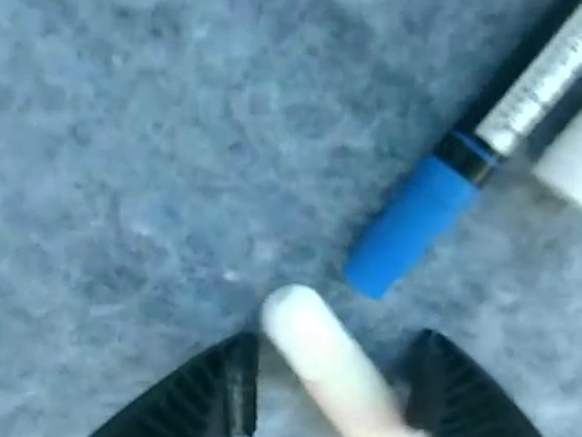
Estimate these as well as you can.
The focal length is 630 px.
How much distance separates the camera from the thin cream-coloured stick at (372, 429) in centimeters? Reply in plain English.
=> Approximately 12.3 cm.
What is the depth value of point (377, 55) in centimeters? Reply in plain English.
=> Roughly 10.9 cm.
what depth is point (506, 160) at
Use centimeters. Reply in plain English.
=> 11.3 cm.
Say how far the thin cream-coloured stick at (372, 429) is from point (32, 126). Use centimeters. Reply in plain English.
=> Close to 8.6 cm.
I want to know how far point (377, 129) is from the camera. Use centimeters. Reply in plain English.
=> Estimated at 11.3 cm.
